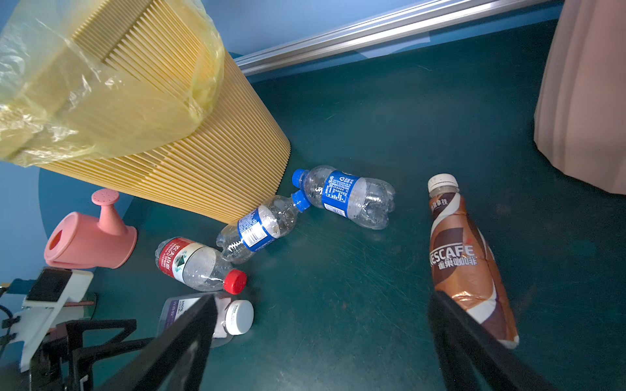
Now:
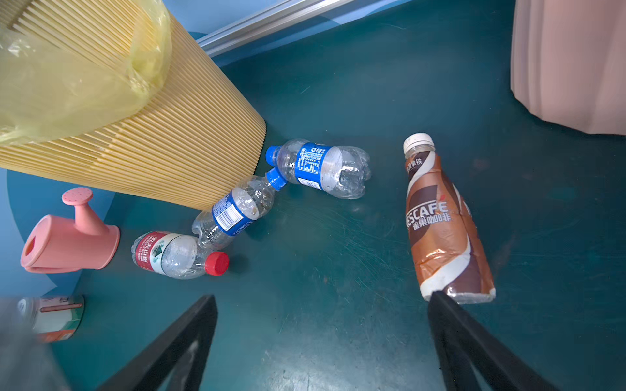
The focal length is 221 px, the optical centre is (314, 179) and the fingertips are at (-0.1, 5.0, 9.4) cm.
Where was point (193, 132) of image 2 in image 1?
[230, 152]
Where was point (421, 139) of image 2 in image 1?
[446, 180]
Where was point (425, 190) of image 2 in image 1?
[451, 231]
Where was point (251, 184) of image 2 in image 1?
[277, 203]
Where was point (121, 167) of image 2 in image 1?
[165, 182]
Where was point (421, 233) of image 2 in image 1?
[447, 273]
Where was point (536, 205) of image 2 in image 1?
[558, 256]
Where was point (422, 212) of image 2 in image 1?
[448, 253]
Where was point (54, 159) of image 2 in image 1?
[114, 173]
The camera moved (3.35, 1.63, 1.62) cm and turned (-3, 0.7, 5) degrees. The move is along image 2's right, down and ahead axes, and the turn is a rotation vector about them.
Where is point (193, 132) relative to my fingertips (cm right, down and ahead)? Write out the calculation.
In image 1: (230, 152)
Lens distortion: small
With the camera's turn undone = (230, 152) rotated by (3, -0.7, -5) degrees = (224, 148)
Disparity in x = 224 - 193 = 31 px
Pixels from centre = 224 - 314 = -90 px
Depth = (focal length * move right - pixels from centre * move ahead) / disparity = (221 * 3.35 - (-90) * 1.62) / 31 = (740.35 - (-145.8)) / 31 = 886.15 / 31 = 28.6 cm
Right of the camera ≈ -15.7 cm
Down from the camera ≈ -5.7 cm
Offset = (right, down, depth) - fingertips = (-15.7, -5.7, 28.6) - (-0.1, 5.0, 9.4) = (-15.6, -10.7, 19.2) cm
Between the fingers? no
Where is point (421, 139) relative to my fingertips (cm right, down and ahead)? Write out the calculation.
In image 1: (446, 180)
Lens distortion: small
With the camera's turn undone = (446, 180) rotated by (3, -0.7, -5) degrees = (442, 157)
Disparity in x = 442 - 421 = 21 px
Pixels from centre = 442 - 314 = 128 px
Depth = (focal length * move right - pixels from centre * move ahead) / disparity = (221 * 3.35 - 128 * 1.62) / 21 = (740.35 - 207.36) / 21 = 532.99 / 21 = 25.4 cm
Right of the camera ≈ 12.3 cm
Down from the camera ≈ -4.3 cm
Offset = (right, down, depth) - fingertips = (12.3, -4.3, 25.4) - (-0.1, 5.0, 9.4) = (12.4, -9.3, 16.0) cm
Between the fingers? no
